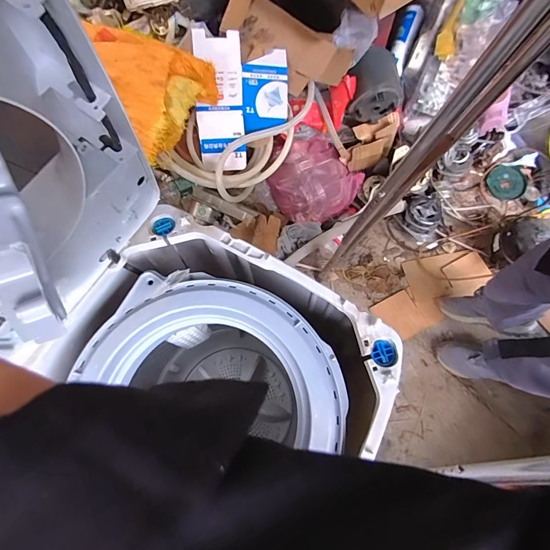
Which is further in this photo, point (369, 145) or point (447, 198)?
point (447, 198)

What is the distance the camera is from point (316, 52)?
3.462 ft

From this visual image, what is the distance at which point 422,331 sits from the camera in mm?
1136

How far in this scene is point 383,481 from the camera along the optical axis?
4.13 inches

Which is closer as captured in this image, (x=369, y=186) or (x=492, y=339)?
(x=492, y=339)

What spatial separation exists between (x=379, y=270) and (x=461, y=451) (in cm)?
58.5

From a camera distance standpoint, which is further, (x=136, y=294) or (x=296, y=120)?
(x=296, y=120)

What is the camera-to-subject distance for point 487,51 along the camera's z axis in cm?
109.8

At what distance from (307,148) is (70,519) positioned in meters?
1.176

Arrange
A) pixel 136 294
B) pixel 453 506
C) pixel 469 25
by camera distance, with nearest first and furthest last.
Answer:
pixel 453 506
pixel 136 294
pixel 469 25

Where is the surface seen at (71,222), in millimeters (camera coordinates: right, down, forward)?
(-229, -59, 394)

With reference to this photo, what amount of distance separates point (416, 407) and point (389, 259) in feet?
1.587

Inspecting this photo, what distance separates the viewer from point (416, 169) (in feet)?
3.930

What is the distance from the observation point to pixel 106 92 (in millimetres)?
315

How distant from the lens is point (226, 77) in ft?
3.362

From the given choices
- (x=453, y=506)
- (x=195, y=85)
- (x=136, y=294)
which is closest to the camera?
(x=453, y=506)

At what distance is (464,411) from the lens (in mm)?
1063

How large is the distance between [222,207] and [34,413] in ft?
3.551

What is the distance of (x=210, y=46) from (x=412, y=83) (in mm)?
669

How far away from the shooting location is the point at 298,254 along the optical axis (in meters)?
1.158

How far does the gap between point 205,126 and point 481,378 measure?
1.142 m

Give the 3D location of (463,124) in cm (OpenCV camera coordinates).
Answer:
(63.3, -50.4, 117.7)

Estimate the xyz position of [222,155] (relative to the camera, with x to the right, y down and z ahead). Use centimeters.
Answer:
(-15.8, -36.0, 105.9)
